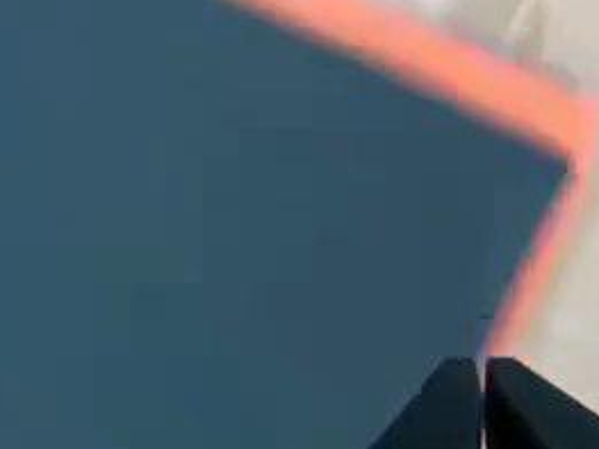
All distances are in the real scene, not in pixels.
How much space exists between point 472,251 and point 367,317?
0.102 ft

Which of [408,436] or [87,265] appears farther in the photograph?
[87,265]

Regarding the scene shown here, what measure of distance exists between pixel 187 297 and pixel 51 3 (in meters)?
0.074

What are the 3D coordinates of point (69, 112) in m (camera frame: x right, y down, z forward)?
(-0.052, -0.025, 0.179)

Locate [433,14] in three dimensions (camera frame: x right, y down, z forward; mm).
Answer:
(33, -51, 180)

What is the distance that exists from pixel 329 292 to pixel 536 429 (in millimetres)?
109

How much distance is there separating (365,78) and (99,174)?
67mm

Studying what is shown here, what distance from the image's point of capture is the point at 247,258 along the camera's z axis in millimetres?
181

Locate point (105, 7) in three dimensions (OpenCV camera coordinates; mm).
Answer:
(-44, -49, 178)

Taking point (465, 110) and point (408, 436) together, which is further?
point (465, 110)

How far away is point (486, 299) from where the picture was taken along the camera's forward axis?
0.598ft

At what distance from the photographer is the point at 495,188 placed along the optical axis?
7.12 inches

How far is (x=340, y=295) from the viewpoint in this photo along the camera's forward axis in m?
0.182

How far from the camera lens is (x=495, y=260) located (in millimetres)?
182

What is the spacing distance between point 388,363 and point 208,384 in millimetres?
44

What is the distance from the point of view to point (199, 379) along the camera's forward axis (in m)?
0.182

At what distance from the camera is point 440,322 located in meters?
0.182

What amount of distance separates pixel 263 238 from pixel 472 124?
0.059 m

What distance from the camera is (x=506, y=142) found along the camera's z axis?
180 mm

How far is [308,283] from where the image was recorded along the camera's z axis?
0.595 ft
